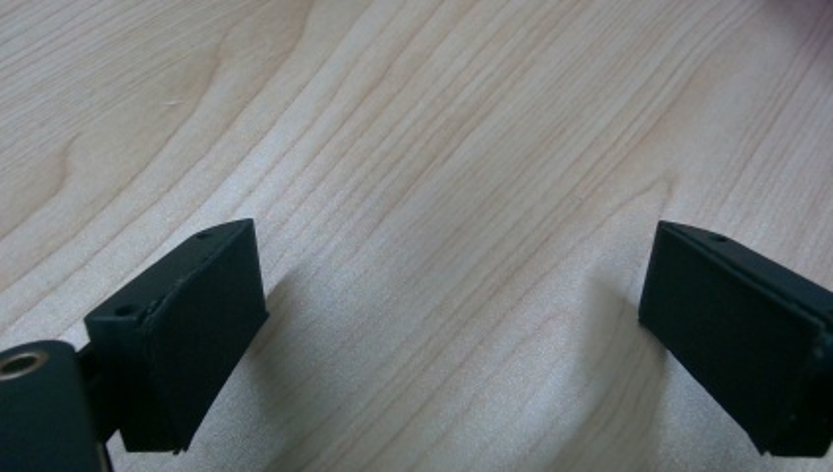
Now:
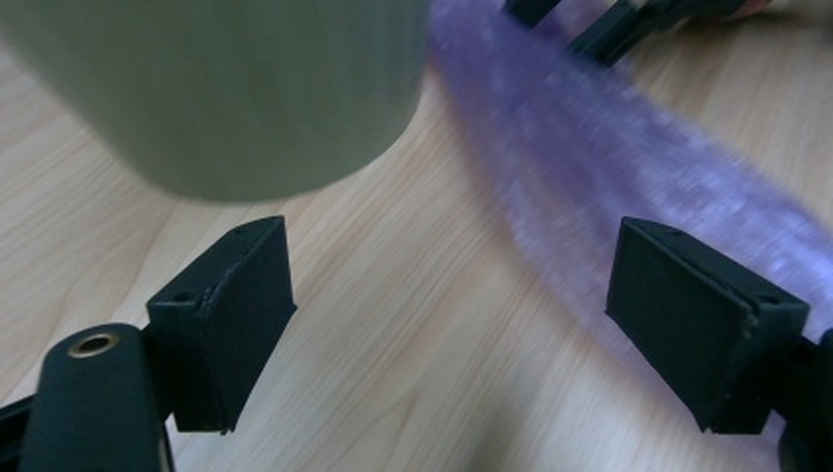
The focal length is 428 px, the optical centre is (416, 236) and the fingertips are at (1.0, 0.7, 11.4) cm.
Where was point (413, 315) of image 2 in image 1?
[652, 99]
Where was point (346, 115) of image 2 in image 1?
out of view
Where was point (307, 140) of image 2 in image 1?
out of view
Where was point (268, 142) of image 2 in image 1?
out of view
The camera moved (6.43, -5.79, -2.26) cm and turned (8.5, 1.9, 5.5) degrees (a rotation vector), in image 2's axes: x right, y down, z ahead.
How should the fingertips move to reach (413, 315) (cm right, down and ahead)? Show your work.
In image 1: (652, 99)
Lens distortion: small
With the camera's turn undone = (652, 99) rotated by (-8.5, -1.9, -5.5) degrees = (615, 148)
Parallax in x = 615 - 413 = 202 px
Pixels from centre = 615 - 416 = 199 px
Depth = (focal length · move right - pixels from centre · move ahead) / parallax = (428 · 6.43 - 199 · (-2.26)) / 202 = (2752.04 - (-449.74)) / 202 = 3201.78 / 202 = 15.9 cm
Right of the camera = (x - centre x) · depth / focal length = (413 - 416) · 15.9 / 428 = -0.1 cm
Down from the camera = (y - centre y) · depth / focal length = (315 - 236) · 15.9 / 428 = 2.9 cm
Offset = (right, down, depth) - fingertips = (-0.1, 2.9, 15.9) - (1.0, 0.7, 11.4) = (-1.1, 2.2, 4.5) cm
Would the fingertips close on that exact spot? no
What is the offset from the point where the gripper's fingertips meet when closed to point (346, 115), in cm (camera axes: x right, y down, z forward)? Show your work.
In image 1: out of view, so can't triangulate
Estimated depth ≈ 16.8 cm
Right of the camera = (x - centre x) · depth / focal length = (346 - 416) · 16.8 / 428 = -2.7 cm
Down from the camera = (y - centre y) · depth / focal length = (115 - 236) · 16.8 / 428 = -4.7 cm
Offset = (right, down, depth) - fingertips = (-2.7, -4.7, 16.8) - (1.0, 0.7, 11.4) = (-3.7, -5.4, 5.4) cm
Would the fingertips close on that exact spot? no
